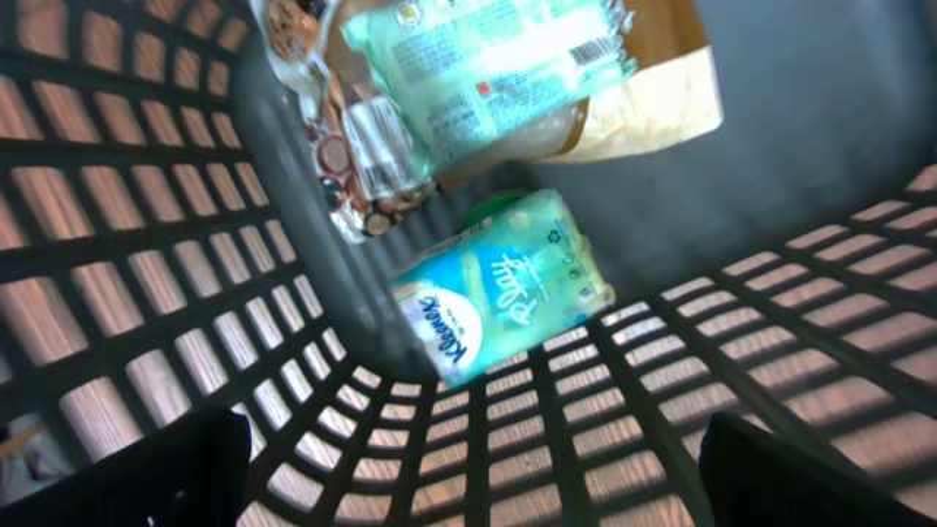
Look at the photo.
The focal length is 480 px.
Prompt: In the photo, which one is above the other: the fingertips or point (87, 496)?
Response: the fingertips

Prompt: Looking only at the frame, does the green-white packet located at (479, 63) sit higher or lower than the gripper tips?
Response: higher

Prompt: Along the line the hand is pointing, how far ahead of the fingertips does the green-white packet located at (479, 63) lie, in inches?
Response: 6.5 in

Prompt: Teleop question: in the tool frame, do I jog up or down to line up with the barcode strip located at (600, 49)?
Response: up

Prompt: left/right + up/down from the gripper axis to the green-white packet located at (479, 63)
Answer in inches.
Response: 0.2 in to the right; 2.3 in up

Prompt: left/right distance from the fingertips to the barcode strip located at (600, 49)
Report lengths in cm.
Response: 6.4 cm to the right

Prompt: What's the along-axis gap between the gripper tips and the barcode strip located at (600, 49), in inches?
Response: 7.2 in

